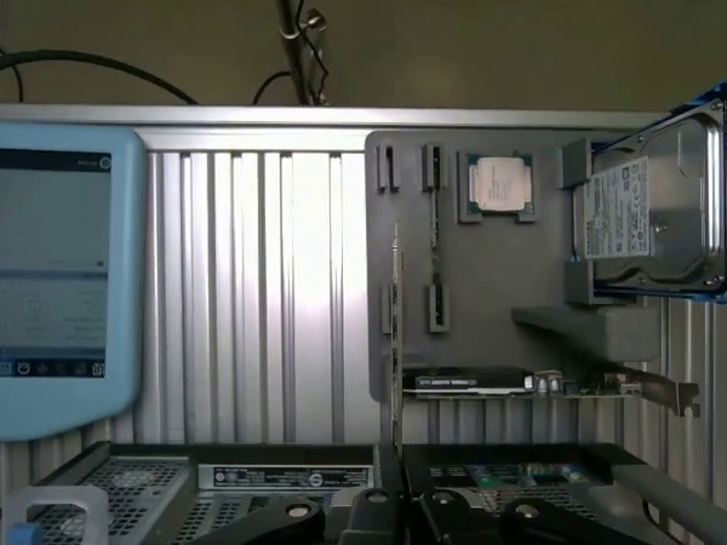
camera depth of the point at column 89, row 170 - 0.341 meters
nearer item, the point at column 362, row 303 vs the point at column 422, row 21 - the point at column 362, row 303
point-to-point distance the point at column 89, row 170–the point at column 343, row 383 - 0.248 meters
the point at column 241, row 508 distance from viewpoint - 0.336 meters
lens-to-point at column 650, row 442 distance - 0.399 meters
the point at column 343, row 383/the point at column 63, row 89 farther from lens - the point at column 63, row 89
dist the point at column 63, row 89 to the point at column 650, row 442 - 1.405 meters
